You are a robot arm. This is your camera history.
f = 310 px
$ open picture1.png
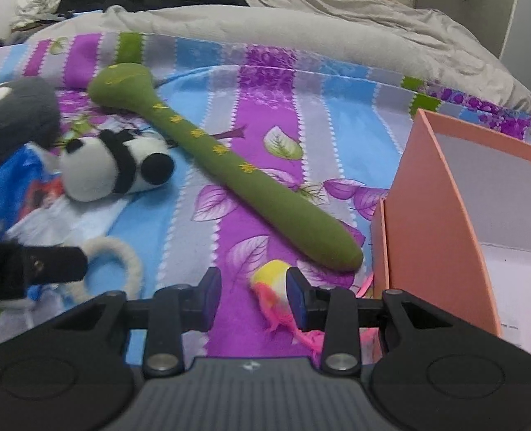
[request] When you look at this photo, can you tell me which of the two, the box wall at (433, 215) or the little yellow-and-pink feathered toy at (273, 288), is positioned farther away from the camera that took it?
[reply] little yellow-and-pink feathered toy
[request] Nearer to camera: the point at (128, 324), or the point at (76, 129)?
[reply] point at (128, 324)
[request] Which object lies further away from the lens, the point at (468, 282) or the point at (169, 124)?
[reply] point at (169, 124)
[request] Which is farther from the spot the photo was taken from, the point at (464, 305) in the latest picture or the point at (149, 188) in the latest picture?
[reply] point at (149, 188) in the latest picture
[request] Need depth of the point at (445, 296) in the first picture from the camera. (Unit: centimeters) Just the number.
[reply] 11.1
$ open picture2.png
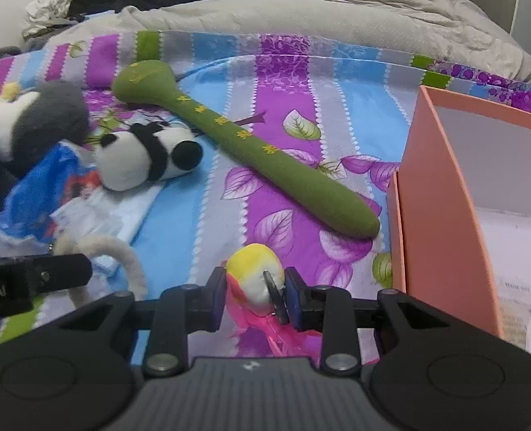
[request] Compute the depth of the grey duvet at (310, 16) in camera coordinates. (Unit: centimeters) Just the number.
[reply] 42.8
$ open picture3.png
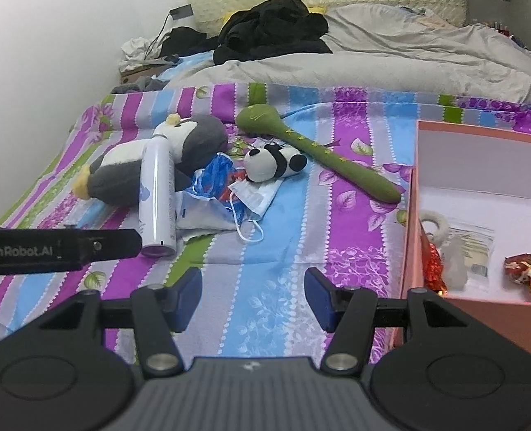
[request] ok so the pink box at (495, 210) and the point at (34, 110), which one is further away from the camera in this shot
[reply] point at (34, 110)
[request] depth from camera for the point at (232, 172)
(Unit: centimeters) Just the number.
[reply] 52.8
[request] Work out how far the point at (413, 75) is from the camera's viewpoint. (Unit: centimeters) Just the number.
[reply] 61.7
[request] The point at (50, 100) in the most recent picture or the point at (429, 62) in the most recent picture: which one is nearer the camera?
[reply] point at (429, 62) in the most recent picture
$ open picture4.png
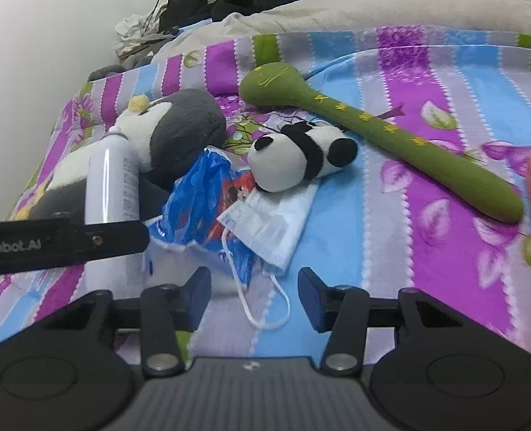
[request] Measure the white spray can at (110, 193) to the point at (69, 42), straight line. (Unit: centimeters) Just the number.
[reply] 147.8
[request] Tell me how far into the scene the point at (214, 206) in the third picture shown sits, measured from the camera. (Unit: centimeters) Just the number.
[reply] 45.3
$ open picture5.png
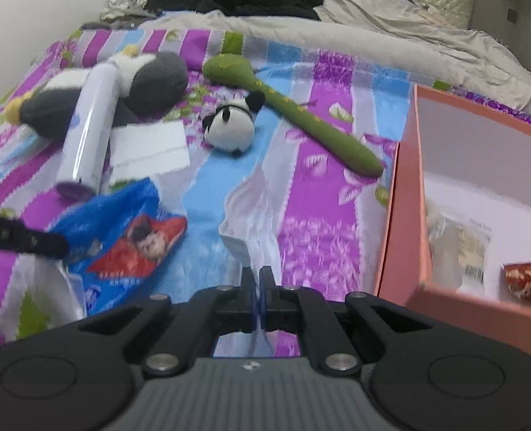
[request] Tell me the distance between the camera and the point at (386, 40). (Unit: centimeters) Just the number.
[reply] 57.0
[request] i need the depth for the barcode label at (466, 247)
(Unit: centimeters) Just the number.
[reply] 26.4
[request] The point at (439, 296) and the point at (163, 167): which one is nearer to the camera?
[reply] point at (439, 296)
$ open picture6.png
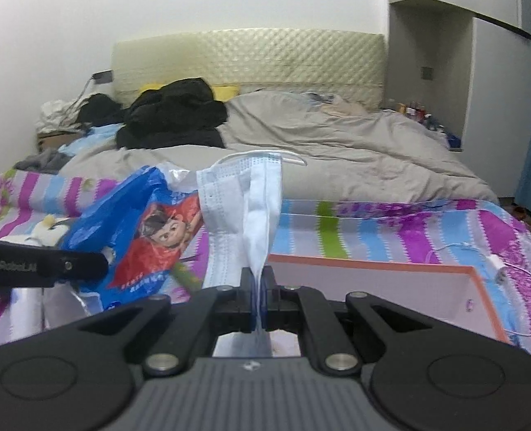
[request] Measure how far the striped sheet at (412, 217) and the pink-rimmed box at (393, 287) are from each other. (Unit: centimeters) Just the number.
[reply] 31.0
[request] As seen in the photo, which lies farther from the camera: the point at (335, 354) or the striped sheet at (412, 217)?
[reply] striped sheet at (412, 217)
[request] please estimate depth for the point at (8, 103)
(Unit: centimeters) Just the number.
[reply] 119.9
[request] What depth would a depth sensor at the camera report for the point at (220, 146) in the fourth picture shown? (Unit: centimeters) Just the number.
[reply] 38.1
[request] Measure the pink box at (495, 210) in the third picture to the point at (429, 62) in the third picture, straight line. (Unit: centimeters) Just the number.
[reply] 47.3
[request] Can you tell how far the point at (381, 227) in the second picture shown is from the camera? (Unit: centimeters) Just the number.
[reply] 25.1
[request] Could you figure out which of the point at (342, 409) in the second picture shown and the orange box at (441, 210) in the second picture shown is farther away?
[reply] orange box at (441, 210) in the second picture shown
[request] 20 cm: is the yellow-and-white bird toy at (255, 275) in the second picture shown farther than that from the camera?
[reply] no
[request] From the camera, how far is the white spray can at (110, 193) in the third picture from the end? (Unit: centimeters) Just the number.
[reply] 27.6
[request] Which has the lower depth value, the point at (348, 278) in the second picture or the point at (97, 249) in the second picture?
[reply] point at (97, 249) in the second picture
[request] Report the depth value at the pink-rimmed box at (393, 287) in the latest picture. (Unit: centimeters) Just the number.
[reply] 42.5
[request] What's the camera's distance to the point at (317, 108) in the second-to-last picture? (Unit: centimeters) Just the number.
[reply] 47.2
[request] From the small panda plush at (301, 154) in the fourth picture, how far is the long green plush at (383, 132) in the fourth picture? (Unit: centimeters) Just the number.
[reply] 9.2
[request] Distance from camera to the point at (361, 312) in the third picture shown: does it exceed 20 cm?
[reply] no
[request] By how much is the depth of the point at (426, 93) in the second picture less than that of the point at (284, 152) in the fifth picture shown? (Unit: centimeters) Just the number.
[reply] 20.7
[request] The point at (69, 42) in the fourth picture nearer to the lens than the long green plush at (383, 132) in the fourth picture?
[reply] no
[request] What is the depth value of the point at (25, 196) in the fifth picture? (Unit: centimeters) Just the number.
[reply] 32.1
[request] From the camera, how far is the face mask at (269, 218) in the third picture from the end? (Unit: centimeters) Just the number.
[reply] 27.9
